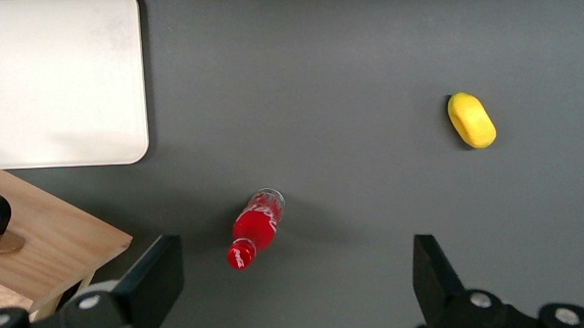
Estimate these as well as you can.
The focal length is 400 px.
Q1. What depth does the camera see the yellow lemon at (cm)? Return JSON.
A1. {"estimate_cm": 53.6}

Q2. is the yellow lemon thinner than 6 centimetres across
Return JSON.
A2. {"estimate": true}

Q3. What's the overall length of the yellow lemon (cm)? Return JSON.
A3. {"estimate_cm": 8.4}

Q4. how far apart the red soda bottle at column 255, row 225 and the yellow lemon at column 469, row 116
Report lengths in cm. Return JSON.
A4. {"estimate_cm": 31.6}

